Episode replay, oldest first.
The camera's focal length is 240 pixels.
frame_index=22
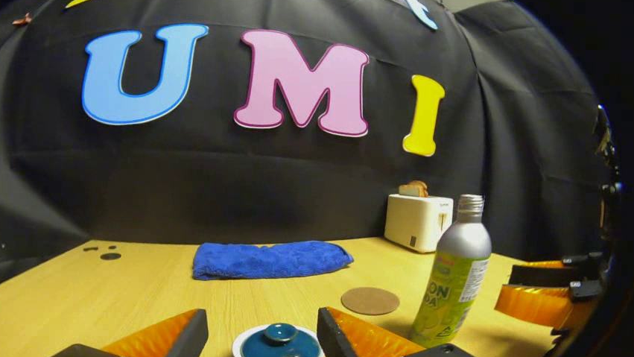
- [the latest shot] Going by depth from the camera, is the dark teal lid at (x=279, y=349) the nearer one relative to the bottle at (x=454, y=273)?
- Yes
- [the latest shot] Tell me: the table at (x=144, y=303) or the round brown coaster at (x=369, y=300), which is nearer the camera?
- The table
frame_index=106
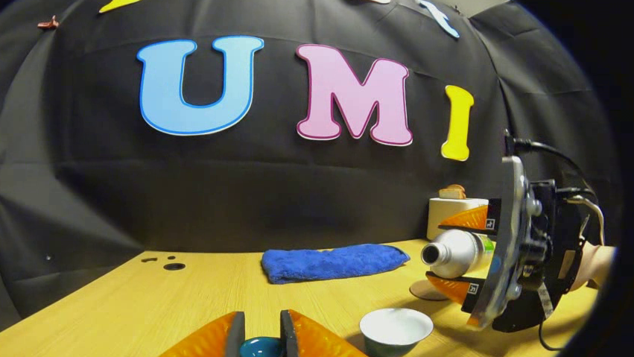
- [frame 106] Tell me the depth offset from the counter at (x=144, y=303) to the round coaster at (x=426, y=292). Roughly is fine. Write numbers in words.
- Twelve centimetres
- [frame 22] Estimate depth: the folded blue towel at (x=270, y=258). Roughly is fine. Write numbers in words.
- Forty-seven centimetres
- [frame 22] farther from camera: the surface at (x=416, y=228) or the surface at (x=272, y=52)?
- The surface at (x=416, y=228)
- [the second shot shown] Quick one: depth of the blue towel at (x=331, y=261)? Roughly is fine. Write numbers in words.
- Fifty centimetres
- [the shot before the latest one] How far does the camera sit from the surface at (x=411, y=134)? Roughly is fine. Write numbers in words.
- Seventy-five centimetres
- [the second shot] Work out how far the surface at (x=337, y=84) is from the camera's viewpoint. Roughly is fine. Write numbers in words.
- Sixty-three centimetres
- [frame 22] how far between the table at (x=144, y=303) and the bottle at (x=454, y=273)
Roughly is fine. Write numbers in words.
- Forty-one centimetres
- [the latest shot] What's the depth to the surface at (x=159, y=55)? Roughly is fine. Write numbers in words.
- Forty-four centimetres
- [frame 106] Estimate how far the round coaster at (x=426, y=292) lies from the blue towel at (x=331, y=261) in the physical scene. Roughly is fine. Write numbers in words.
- Twenty-three centimetres
